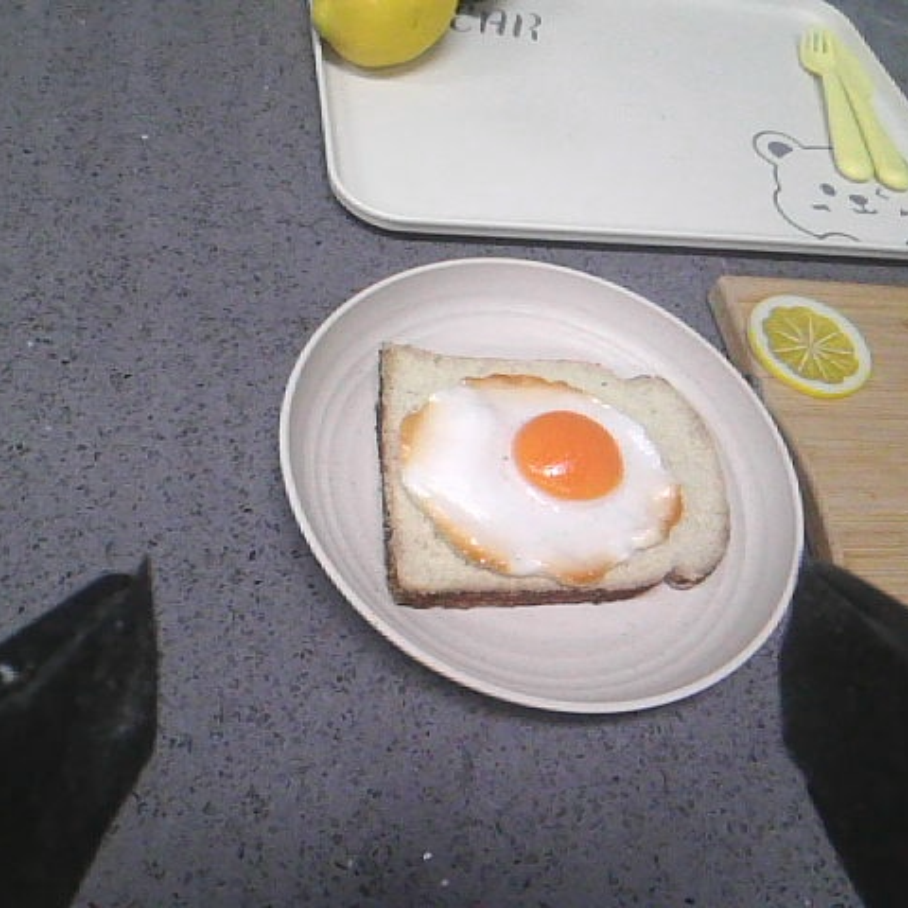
How wide should I open the fingers to get around the round plate? [cm] 19.8 cm or so.
What does the sandwich measure across? [cm] About 13.5 cm.
Need the farther of the tray and the round plate from the camera. The tray is more distant.
